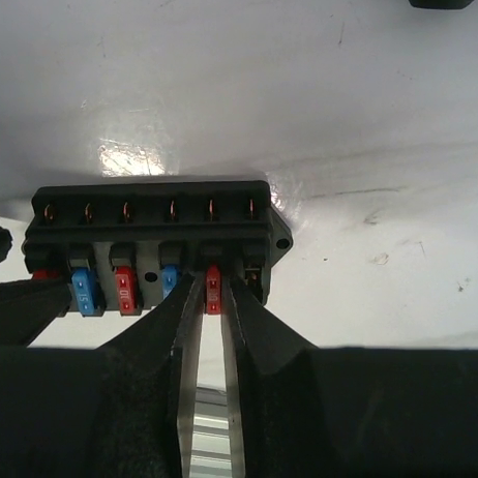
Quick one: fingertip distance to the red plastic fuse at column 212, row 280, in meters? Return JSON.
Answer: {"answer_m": 0.003}
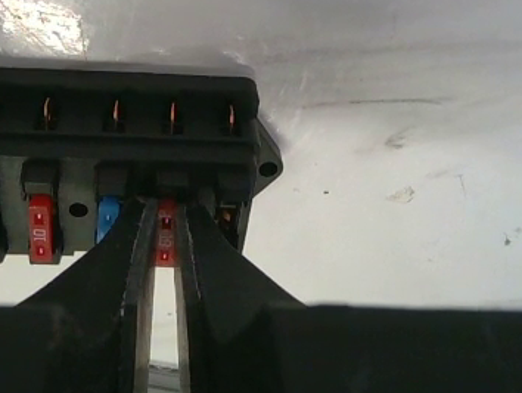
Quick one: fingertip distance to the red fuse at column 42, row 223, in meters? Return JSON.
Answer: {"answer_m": 0.028}
